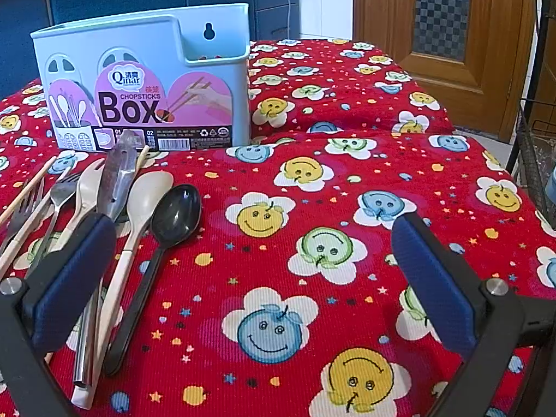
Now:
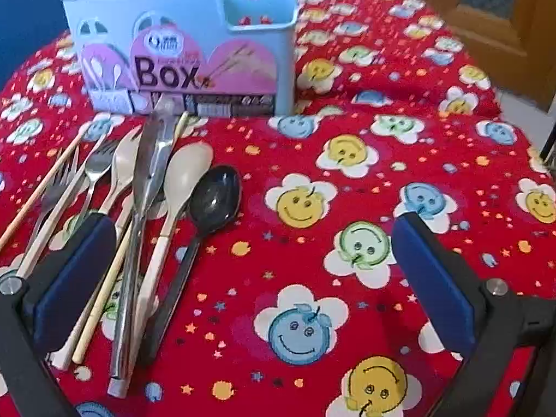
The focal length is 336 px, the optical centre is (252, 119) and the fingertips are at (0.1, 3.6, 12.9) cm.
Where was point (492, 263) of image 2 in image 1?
[461, 251]
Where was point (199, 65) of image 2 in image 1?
[159, 99]
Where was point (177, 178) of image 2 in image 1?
[139, 200]
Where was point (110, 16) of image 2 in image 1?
[77, 53]
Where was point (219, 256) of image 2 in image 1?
[183, 267]
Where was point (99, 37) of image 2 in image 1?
[65, 74]
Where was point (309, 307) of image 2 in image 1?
[277, 307]
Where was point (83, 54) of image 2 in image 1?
[50, 91]
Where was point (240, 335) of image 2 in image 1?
[208, 338]
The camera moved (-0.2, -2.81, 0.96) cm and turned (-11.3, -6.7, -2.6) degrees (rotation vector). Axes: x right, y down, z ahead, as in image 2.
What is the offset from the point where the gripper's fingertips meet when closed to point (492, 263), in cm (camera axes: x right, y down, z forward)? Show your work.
In image 1: (461, 251)
Lens distortion: too large to triangulate
Depth by eye ~ 12.9 cm
Right of the camera ~ 12.5 cm
Down from the camera ~ 7.5 cm
From the fingertips = (right, down, depth) - fingertips = (12.5, 7.5, 12.9) - (0.1, 3.6, 12.9) = (12.4, 3.9, 0.0) cm
Between the fingers? no
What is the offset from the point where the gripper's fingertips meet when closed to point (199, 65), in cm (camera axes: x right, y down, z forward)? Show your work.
In image 1: (159, 99)
Lens distortion: small
Without the rotation = (159, 99) rotated by (11.3, 6.7, 2.6) degrees = (200, 29)
Shift in y = 29 - 65 = -36 px
Pixels from centre = 29 - 119 = -90 px
Depth = (focal length * move down - pixels from centre * move ahead) / shift = (336 * (-2.81) - (-90) * 0.96) / (-36) = (-944.16 - (-86.4)) / (-36) = -857.76 / (-36) = 23.8 cm
Right of the camera = (x - centre x) * depth / focal length = (199 - 252) * 23.8 / 336 = -3.8 cm
Down from the camera = (y - centre y) * depth / focal length = (65 - 119) * 23.8 / 336 = -3.8 cm
From the fingertips = (right, down, depth) - fingertips = (-3.8, -3.8, 23.8) - (0.1, 3.6, 12.9) = (-3.9, -7.4, 10.9) cm
Between the fingers? no
